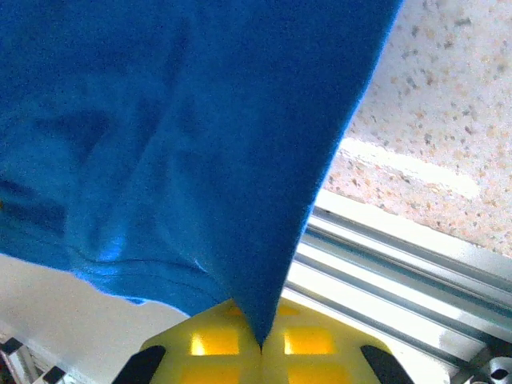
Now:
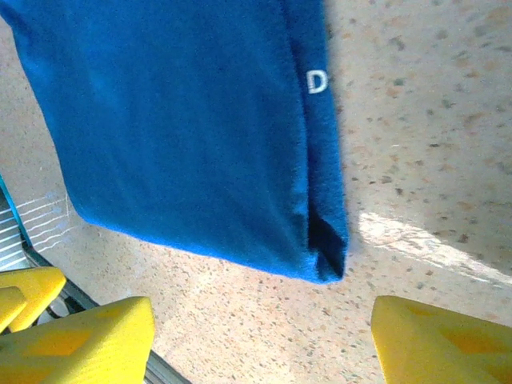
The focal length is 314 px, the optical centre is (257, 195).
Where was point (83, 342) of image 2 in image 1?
on the gripper
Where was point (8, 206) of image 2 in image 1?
out of view
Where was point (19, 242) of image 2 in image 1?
out of view
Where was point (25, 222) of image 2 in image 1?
out of view
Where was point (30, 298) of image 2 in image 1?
out of view
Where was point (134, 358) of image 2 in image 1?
on the gripper
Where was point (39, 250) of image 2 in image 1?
out of view
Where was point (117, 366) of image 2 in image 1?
on the gripper
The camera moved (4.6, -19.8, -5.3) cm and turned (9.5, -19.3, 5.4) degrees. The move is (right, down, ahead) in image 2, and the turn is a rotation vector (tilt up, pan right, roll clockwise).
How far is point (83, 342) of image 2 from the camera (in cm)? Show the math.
Match in image 1: it moves with the camera, so can't triangulate
Depth by eye ≈ 6.6 cm
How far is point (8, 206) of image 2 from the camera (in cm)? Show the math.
Match in image 1: out of view, so can't triangulate
Depth by eye ≈ 61.1 cm
